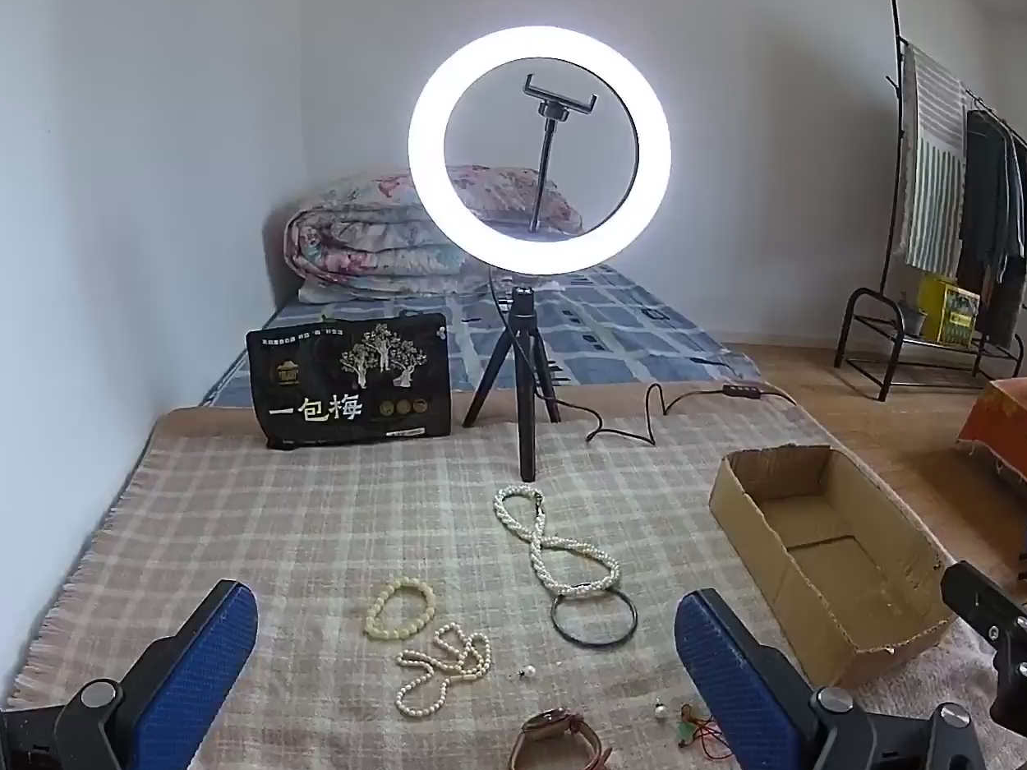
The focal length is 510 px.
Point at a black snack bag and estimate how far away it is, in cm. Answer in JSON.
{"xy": [333, 380], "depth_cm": 57.6}
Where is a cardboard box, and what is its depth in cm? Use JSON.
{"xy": [845, 569], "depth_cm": 38.1}
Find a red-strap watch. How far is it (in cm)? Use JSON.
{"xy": [557, 721], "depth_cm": 28.3}
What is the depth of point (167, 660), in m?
0.07
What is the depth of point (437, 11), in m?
1.21
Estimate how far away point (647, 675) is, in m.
0.32
